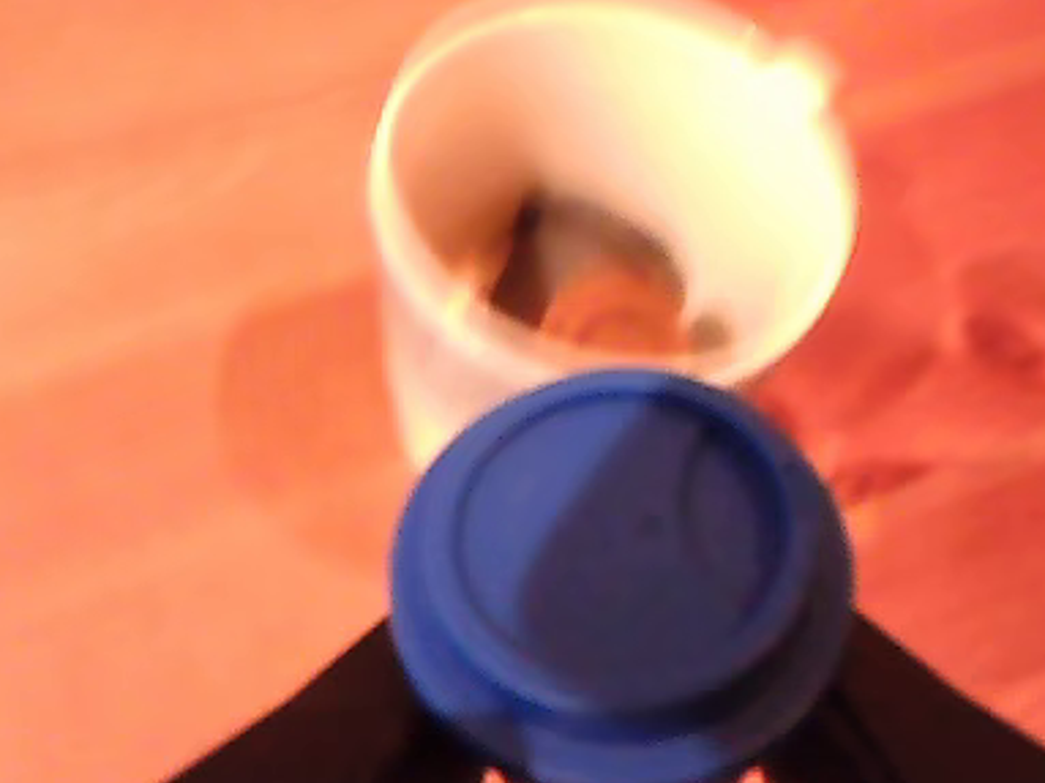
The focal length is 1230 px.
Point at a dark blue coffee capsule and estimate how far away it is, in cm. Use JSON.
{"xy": [617, 566], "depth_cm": 9.4}
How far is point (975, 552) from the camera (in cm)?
27.6
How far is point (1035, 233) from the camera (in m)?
0.33
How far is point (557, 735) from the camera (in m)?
0.09
